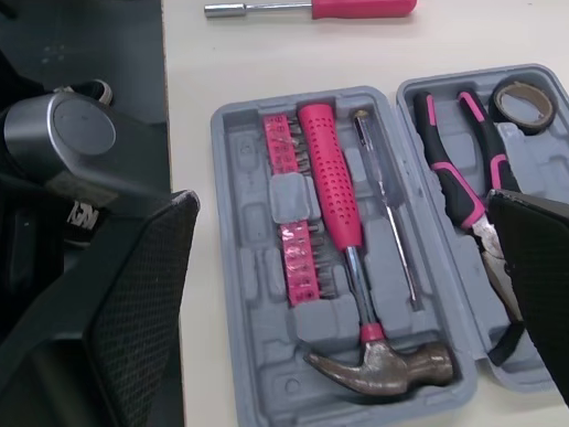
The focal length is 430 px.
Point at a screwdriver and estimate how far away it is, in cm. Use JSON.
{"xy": [388, 1], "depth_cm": 34.7}
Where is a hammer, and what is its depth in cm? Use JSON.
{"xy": [388, 372], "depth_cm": 21.4}
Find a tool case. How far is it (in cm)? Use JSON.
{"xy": [559, 164], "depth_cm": 28.7}
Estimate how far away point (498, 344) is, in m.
0.219
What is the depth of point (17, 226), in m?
0.279
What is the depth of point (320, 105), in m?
0.291
